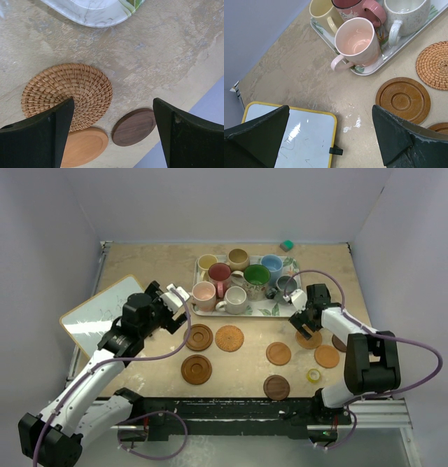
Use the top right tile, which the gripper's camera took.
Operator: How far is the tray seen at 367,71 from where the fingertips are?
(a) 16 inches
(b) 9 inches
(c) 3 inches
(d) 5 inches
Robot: b
